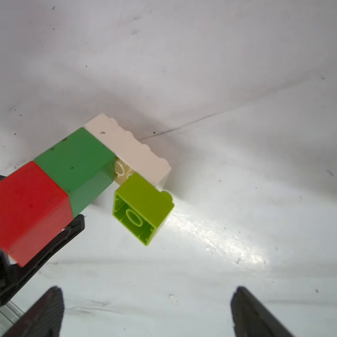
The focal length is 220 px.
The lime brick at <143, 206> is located 4.7 cm from the end effector's fingertips.
